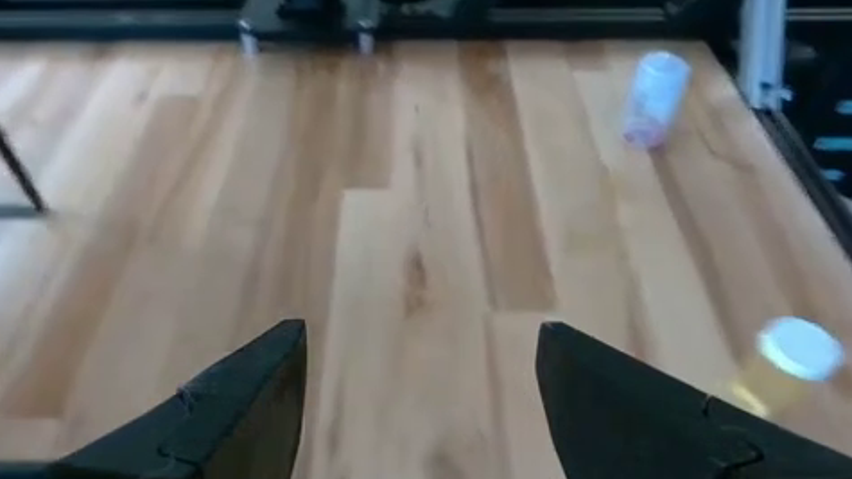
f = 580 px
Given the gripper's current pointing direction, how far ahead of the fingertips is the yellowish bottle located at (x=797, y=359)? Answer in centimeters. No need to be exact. 12cm
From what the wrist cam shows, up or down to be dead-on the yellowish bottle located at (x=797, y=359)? down
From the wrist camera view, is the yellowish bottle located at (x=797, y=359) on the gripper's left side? no
